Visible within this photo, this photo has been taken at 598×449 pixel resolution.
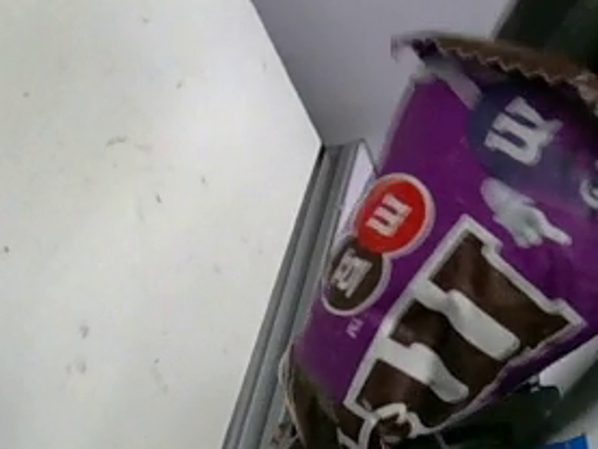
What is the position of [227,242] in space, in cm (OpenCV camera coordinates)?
(-4.0, 1.2, 49.9)

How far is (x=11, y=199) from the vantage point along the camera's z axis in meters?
0.350

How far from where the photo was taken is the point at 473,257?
4.59 inches

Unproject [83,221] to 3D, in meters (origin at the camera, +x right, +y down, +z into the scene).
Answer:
(-0.093, 0.000, 0.386)

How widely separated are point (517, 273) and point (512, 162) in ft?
0.049

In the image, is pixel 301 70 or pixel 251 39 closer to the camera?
pixel 251 39

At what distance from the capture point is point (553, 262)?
11.3 centimetres

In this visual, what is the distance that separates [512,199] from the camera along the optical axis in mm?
115

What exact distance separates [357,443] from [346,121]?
62.4 centimetres

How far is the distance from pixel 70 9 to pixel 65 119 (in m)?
0.060

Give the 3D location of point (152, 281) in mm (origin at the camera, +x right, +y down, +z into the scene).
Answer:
(-70, 28, 419)

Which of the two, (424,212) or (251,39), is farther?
(251,39)

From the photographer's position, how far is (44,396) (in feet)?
1.089

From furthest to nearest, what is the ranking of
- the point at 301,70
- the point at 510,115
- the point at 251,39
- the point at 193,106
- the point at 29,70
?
the point at 301,70 > the point at 251,39 > the point at 193,106 > the point at 29,70 > the point at 510,115

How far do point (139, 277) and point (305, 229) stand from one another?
21.4 cm

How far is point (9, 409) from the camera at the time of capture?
12.42 inches

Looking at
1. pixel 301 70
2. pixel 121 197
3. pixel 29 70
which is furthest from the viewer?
pixel 301 70

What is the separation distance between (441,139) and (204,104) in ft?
1.337

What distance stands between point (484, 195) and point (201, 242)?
1.199 feet

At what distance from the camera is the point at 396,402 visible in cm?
12.1

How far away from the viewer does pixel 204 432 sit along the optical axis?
0.422m

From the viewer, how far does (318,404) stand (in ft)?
0.416

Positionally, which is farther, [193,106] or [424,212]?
[193,106]
